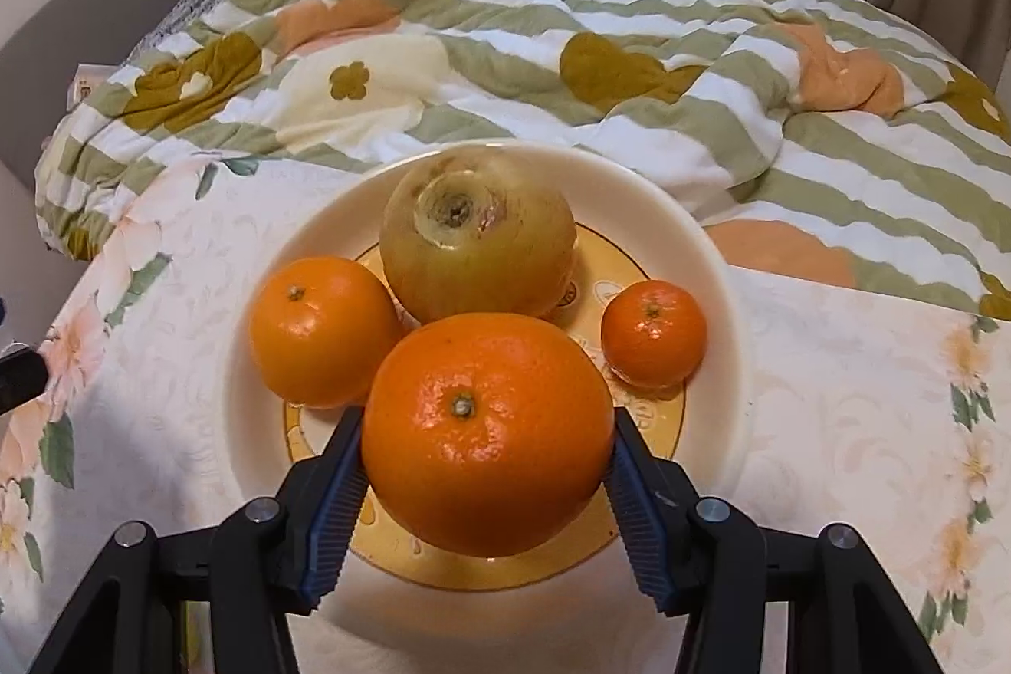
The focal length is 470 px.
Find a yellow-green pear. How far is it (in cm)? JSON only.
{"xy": [480, 236], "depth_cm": 14.5}
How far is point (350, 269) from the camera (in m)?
0.165
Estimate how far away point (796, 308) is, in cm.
18.4
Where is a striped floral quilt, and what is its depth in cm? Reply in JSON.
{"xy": [637, 29], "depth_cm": 60.6}
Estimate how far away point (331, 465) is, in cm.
8.6
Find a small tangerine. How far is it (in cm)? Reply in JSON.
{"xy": [654, 333], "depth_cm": 14.6}
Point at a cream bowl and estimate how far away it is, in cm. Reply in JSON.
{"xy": [721, 313], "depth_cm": 14.7}
